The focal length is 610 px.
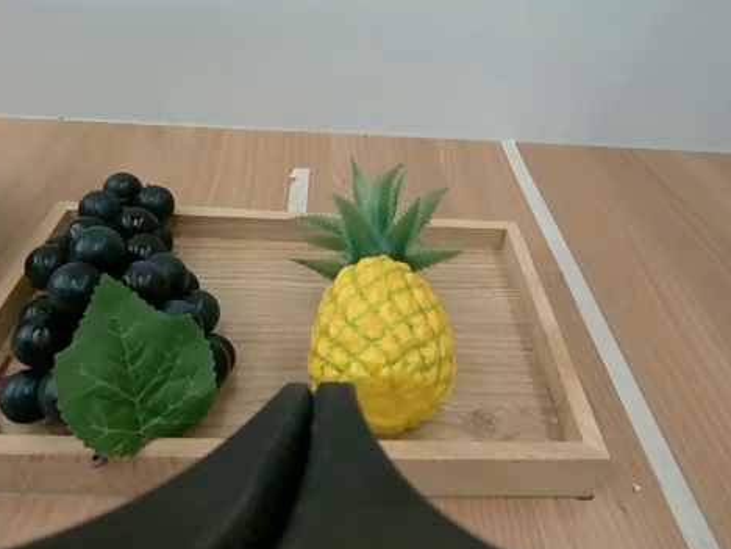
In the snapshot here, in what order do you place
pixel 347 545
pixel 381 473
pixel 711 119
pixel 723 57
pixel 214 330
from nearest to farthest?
pixel 347 545, pixel 381 473, pixel 214 330, pixel 723 57, pixel 711 119

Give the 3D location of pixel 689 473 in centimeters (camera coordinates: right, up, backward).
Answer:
(13.7, -8.4, -25.5)

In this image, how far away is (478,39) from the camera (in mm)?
438

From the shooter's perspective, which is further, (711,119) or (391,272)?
(711,119)

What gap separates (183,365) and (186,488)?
6.32 inches

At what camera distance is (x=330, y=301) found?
0.239 m

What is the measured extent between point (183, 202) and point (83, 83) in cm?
14.9

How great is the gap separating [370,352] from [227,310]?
0.113 m

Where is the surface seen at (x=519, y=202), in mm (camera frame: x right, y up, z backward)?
(107, 50, -415)

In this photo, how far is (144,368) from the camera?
221mm

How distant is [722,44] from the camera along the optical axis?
0.444 meters

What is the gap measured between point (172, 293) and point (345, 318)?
7.8 cm

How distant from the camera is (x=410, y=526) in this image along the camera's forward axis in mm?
64

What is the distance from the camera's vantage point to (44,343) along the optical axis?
23.2cm

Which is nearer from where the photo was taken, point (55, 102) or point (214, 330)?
point (214, 330)

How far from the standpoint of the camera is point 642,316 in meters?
0.330

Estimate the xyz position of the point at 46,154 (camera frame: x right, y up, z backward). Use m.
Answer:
(-0.224, 0.085, -0.426)

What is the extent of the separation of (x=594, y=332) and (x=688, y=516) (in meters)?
0.103

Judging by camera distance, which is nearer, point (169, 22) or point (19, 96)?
point (169, 22)

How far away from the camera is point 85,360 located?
0.210 m

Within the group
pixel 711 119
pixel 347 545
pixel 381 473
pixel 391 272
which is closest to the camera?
pixel 347 545

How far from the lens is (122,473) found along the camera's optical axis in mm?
226

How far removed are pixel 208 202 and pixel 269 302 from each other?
0.376ft
